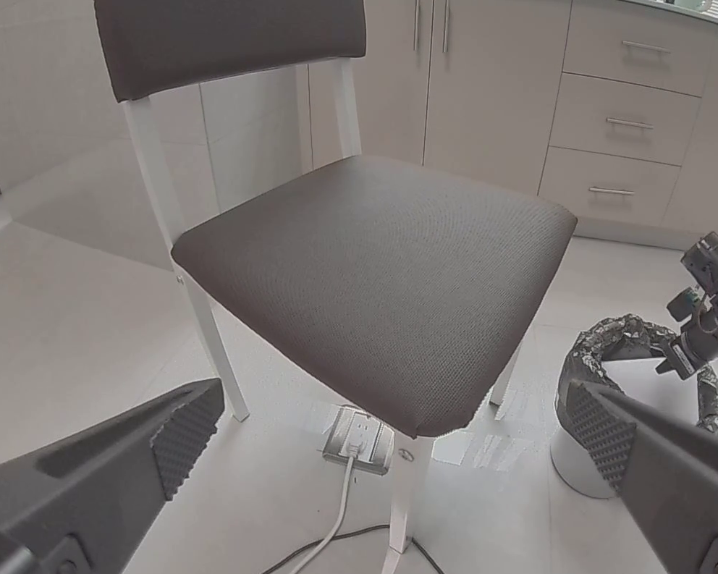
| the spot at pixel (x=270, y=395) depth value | 764 mm |
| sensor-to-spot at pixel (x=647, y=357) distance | 505 mm |
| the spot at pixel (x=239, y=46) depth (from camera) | 370 mm |
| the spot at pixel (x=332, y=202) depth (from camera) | 467 mm |
